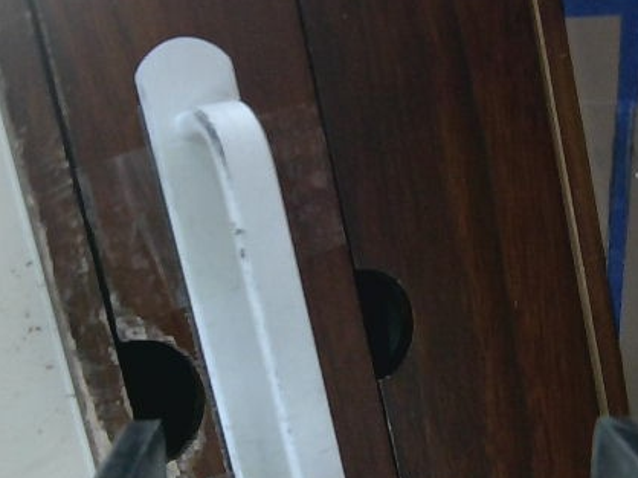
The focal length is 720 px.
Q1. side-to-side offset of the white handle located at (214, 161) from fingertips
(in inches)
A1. Something like 1.6 inches left.

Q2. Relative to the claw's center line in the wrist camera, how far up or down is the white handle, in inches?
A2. Offset is 2.2 inches up.

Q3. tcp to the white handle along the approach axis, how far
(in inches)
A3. 1.5 inches ahead.

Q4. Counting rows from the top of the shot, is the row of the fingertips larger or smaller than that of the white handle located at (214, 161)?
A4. The row number is larger for the fingertips.

